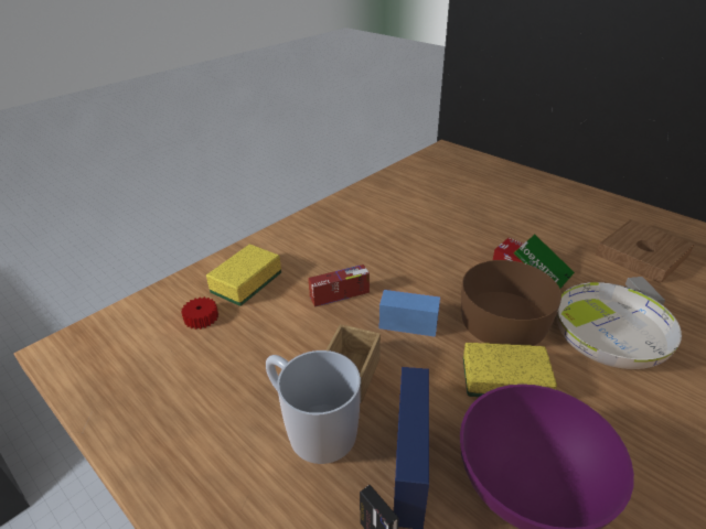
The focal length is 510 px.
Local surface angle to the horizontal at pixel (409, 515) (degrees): 90
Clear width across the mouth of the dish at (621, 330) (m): 0.14
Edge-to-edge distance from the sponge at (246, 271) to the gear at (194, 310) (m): 0.02
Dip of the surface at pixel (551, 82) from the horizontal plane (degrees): 90
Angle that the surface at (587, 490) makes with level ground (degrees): 42
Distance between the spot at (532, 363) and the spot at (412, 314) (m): 0.15
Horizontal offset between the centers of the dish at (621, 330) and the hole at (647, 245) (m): 0.20
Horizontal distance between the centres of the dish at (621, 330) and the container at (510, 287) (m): 0.13
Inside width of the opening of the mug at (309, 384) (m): 0.07
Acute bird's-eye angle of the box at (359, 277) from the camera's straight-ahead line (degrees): 69
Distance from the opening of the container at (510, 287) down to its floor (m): 0.05
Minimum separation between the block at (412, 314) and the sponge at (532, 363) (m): 0.05
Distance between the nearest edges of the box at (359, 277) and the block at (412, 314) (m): 0.05
